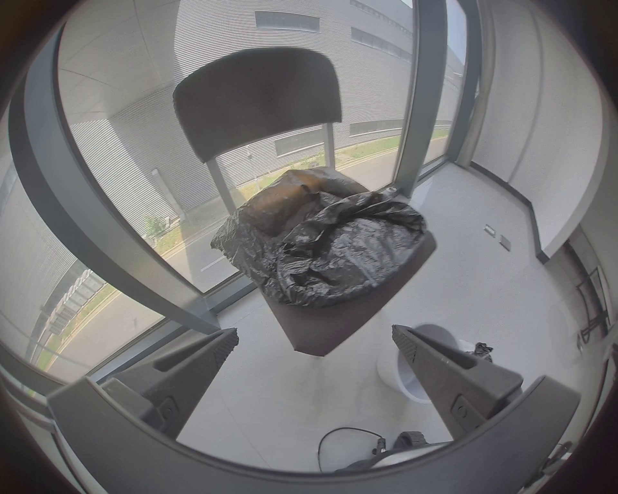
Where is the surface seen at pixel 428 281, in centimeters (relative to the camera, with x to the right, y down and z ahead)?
(60.3, 17.0, 72.6)

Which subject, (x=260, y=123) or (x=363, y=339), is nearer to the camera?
(x=260, y=123)

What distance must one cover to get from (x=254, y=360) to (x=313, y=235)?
1.907 feet

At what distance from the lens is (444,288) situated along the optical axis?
0.689 m

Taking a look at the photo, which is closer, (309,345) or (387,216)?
(309,345)

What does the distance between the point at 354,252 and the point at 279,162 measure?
1.331ft

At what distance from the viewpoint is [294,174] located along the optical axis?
13.48 inches

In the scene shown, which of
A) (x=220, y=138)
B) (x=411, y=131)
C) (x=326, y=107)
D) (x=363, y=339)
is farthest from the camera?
(x=411, y=131)

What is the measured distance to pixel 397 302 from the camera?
682mm

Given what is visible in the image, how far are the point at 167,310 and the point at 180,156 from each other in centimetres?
43.5

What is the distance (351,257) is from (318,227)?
0.277ft

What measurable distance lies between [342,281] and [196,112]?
410 mm

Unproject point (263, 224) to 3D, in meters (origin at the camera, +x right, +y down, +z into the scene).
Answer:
(-0.086, -0.046, 0.308)

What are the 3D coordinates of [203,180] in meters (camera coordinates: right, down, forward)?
(-0.310, -0.199, 0.418)

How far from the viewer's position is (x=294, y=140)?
0.503 meters

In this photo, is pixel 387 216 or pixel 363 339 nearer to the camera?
pixel 387 216

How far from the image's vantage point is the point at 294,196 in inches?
13.14

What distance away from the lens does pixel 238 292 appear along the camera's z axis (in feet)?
2.297

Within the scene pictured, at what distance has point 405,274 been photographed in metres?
0.284

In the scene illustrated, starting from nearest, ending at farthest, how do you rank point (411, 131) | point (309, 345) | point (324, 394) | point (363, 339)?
point (309, 345), point (324, 394), point (363, 339), point (411, 131)

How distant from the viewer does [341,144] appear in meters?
0.671

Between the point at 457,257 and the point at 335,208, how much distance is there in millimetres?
968

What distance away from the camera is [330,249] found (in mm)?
310
